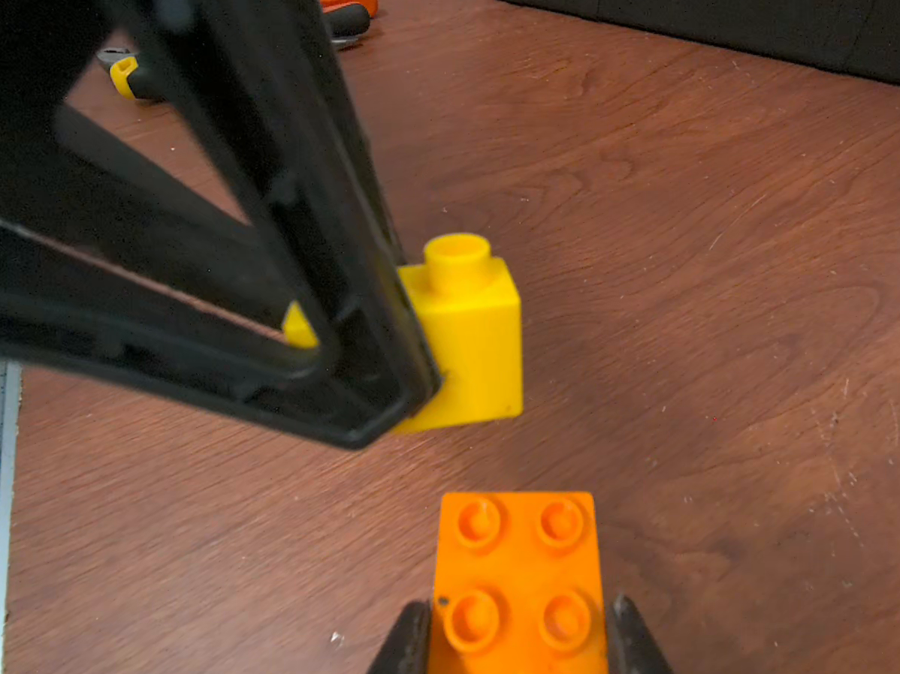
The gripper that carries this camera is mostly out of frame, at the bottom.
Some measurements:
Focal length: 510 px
How much approach distance remains between the fingertips and the small yellow lego brick near <460, 288>?
0.005 metres

the move, not forward, that aims the claw at the small yellow lego brick near <460, 288>?
0.010 metres to the left, 0.062 metres up

